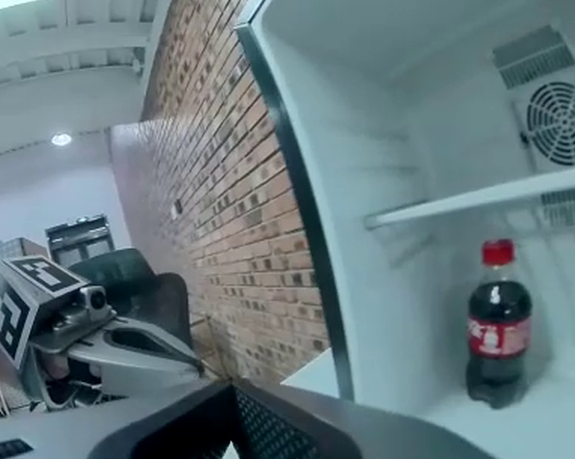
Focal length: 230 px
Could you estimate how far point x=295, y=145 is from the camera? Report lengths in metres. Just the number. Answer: 0.175
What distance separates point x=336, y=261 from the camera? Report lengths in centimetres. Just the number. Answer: 17.1
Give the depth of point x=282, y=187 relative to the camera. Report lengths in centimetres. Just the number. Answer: 68.0
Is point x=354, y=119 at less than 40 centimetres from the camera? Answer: Yes
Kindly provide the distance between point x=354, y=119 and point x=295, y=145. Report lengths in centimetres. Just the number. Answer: 7.3
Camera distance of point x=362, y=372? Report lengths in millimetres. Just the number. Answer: 172
